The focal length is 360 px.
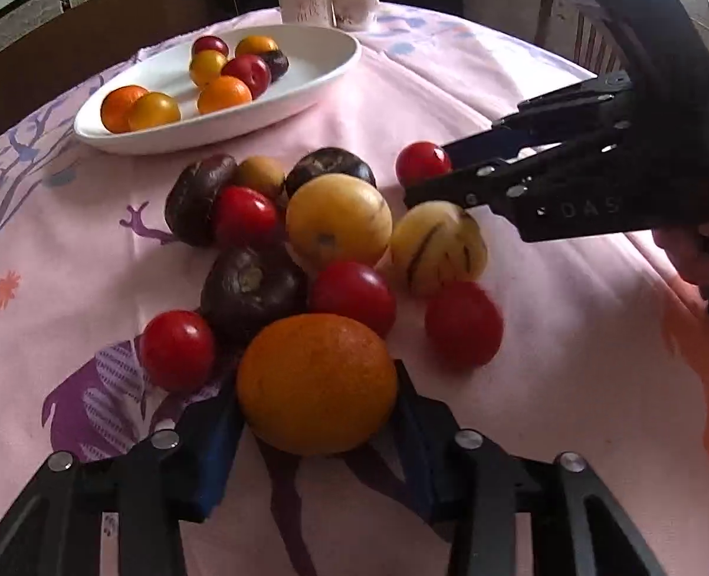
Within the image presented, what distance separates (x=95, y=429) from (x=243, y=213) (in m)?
0.11

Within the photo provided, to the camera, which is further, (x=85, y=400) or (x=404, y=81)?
(x=404, y=81)

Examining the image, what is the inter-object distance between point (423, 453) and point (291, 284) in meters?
0.08

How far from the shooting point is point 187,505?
0.198ft

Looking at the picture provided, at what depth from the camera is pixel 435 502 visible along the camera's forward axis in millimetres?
64

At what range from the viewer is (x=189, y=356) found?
0.368ft

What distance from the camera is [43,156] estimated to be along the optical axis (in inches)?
9.80

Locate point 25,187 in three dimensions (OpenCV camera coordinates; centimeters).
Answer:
(-29.0, -9.0, 21.4)

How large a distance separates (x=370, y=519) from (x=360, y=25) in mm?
486

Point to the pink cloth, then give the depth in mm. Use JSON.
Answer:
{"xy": [586, 425], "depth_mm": 110}

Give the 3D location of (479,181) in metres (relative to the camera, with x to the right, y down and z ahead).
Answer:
(0.052, -0.043, 0.138)

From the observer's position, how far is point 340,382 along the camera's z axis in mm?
90

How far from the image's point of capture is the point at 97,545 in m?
0.05

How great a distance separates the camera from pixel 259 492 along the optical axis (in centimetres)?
10.4

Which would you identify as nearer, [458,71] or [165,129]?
[165,129]

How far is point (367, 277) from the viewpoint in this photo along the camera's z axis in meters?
0.13

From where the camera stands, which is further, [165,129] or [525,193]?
[165,129]

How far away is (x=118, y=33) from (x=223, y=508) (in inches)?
45.98
